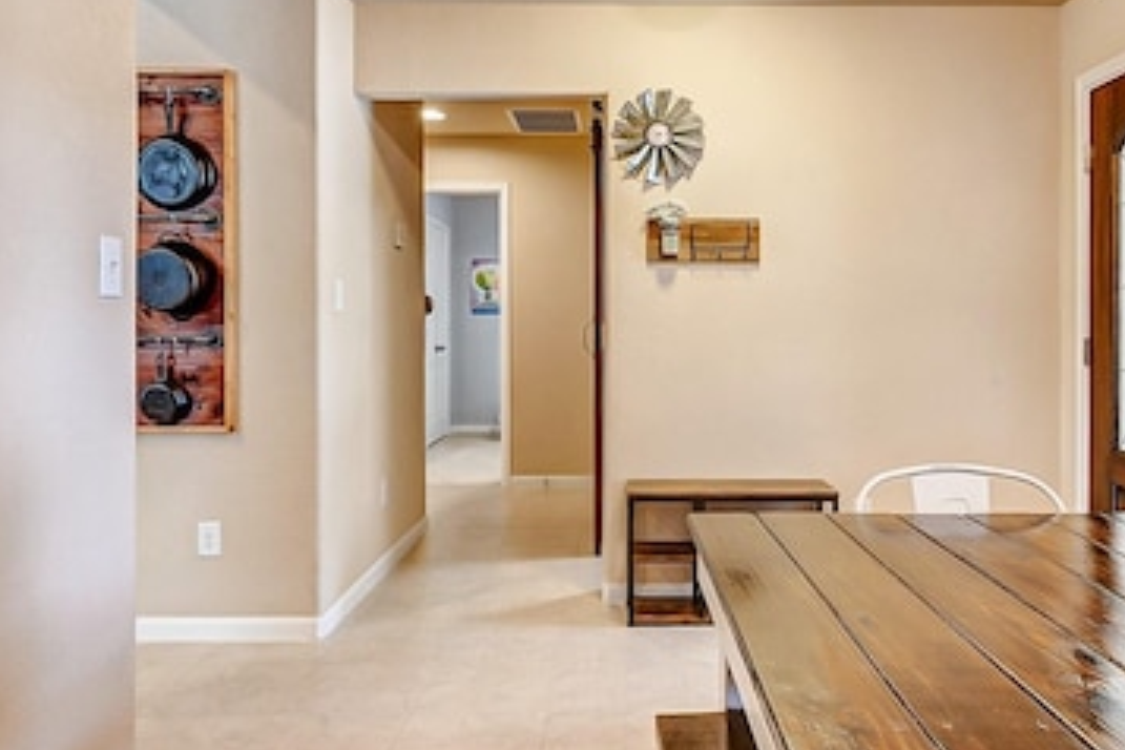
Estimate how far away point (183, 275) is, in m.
3.160
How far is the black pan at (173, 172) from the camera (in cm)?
318.9
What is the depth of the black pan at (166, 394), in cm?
319.3
